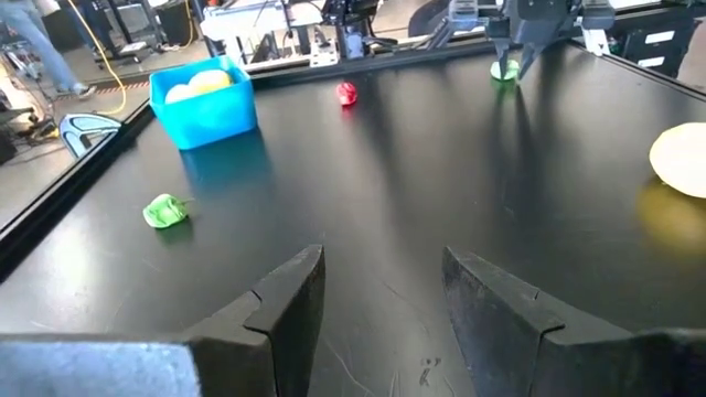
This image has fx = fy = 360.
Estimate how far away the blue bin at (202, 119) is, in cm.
42.2
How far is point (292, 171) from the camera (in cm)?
37.3
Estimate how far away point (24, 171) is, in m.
2.50
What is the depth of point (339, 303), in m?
0.23
